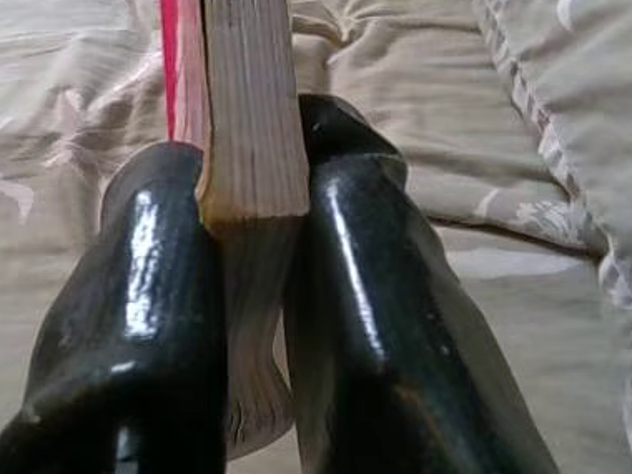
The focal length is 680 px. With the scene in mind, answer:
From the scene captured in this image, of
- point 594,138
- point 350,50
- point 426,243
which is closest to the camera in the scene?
point 426,243

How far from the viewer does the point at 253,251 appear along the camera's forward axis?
0.226ft

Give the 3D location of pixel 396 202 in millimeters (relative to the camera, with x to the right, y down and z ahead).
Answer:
(8, -4, 69)

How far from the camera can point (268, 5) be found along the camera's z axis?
0.247ft

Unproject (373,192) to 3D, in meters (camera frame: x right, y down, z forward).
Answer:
(0.006, -0.005, 0.069)

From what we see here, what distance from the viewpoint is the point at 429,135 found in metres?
0.400

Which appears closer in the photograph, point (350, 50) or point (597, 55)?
point (597, 55)

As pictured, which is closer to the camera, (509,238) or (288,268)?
(288,268)

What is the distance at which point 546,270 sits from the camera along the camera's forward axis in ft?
1.096

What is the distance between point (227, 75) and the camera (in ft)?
0.232

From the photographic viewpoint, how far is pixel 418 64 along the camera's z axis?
45.0cm

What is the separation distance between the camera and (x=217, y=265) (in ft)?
0.205

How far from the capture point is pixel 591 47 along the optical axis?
0.339 metres

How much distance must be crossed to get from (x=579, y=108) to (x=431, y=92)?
112 mm

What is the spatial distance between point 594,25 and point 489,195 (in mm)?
96

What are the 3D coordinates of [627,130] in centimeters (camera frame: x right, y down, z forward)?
(13.4, -4.7, 30.6)

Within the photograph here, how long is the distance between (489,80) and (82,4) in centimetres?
31.8

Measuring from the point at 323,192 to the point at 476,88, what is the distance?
0.380 metres

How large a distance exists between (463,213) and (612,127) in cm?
8.1

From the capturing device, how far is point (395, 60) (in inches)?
17.90

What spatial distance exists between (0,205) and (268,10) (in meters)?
0.348

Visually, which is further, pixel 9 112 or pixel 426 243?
pixel 9 112

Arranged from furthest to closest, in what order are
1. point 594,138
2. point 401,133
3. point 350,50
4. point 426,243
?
point 350,50 → point 401,133 → point 594,138 → point 426,243
